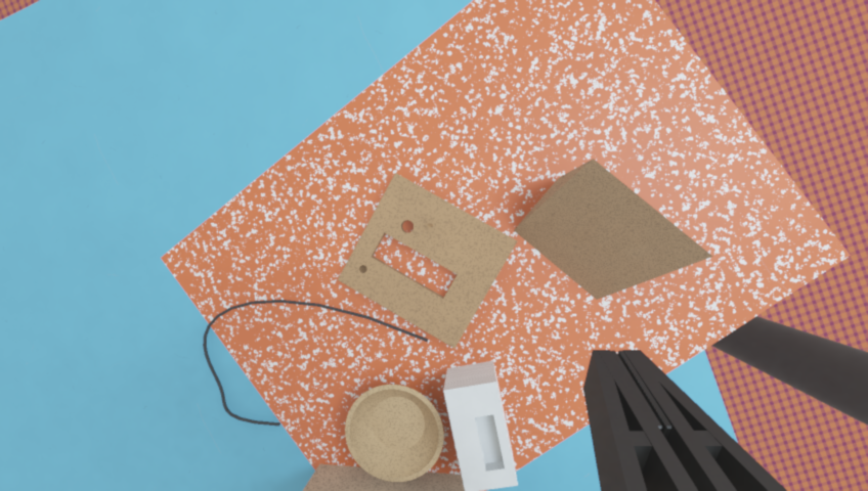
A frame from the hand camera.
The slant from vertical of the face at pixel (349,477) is 0 deg.
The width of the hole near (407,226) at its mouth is 0.013 m.
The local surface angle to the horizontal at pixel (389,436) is 0 deg.
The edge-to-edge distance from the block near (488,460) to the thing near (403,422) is 0.012 m.
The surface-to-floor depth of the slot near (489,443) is 0.012 m.
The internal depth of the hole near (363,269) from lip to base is 0.007 m.
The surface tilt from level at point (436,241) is 0 deg.
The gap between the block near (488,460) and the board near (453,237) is 0.022 m.
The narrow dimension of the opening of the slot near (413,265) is 0.028 m.
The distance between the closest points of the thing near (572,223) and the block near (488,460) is 0.113 m.
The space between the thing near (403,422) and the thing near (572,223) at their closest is 0.179 m.
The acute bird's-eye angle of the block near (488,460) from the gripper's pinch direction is 78 deg.
